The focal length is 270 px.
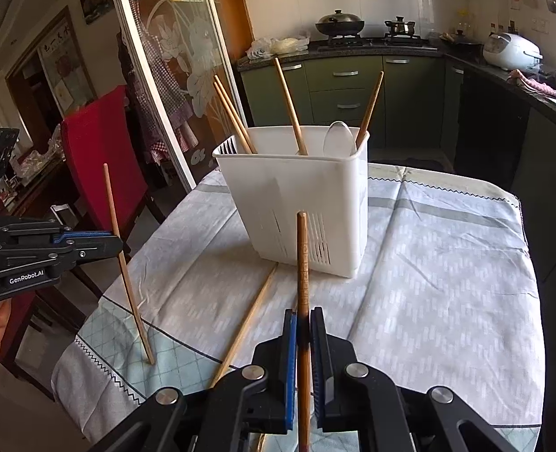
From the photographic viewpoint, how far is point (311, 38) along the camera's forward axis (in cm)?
168.7

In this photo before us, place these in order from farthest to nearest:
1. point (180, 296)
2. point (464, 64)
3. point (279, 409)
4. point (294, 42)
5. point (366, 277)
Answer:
1. point (294, 42)
2. point (464, 64)
3. point (180, 296)
4. point (366, 277)
5. point (279, 409)

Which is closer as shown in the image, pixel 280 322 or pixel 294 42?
pixel 280 322

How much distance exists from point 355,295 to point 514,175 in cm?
99.8

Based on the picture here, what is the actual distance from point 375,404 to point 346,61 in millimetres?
1720

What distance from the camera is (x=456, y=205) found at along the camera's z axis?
351 millimetres

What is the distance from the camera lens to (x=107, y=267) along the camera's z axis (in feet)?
5.292

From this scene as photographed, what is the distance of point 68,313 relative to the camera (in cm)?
120.0

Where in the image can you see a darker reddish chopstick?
(302,262)

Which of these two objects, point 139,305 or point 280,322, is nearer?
point 280,322

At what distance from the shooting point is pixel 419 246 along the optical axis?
0.312 m

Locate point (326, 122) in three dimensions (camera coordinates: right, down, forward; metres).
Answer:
(0.310, -0.687, 1.698)

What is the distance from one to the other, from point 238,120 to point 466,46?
5.930 feet

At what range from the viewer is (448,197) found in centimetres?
36.8

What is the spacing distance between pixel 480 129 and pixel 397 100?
24.98 inches

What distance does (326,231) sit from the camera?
0.263m

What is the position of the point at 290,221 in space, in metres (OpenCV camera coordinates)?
(0.013, -0.005, 0.276)

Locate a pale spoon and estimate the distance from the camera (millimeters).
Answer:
(339, 137), 199 millimeters

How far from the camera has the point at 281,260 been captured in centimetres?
34.0
